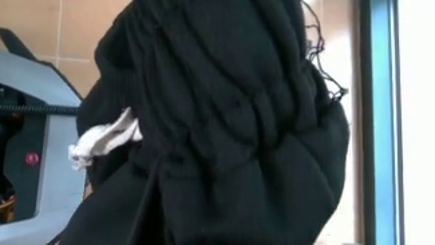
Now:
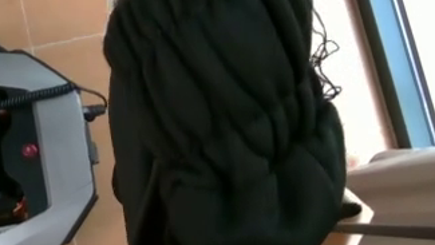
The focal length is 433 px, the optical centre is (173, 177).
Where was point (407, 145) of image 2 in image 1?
[372, 243]
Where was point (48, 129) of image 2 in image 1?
[55, 143]
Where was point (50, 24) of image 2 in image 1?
[80, 41]
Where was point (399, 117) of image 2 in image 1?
[372, 210]
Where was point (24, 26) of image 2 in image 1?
[56, 35]
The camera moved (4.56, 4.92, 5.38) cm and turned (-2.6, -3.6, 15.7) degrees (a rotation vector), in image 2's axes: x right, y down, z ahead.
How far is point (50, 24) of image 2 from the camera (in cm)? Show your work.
In image 1: (80, 41)
Lens distortion: small
With the camera's turn undone = (80, 41) rotated by (2.6, 3.6, -15.7) degrees = (71, 48)
Parallax in y = 48 - 24 = 24 px
Pixels from centre = 48 - 177 = -129 px
Depth = (focal length * move down - pixels from centre * move ahead) / parallax = (433 * 4.92 - (-129) * 5.38) / 24 = (2130.36 - (-694.02)) / 24 = 2824.38 / 24 = 117.7 cm
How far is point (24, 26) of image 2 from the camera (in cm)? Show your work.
In image 1: (56, 35)
Lens distortion: small
With the camera's turn undone = (56, 35) rotated by (2.6, 3.6, -15.7) degrees = (47, 49)
Parallax in x = 47 - 24 = 23 px
Pixels from centre = 47 - 173 = -126 px
Depth = (focal length * move right - pixels from centre * move ahead) / parallax = (433 * 4.56 - (-126) * 5.38) / 23 = (1974.48 - (-677.88)) / 23 = 2652.36 / 23 = 115.3 cm
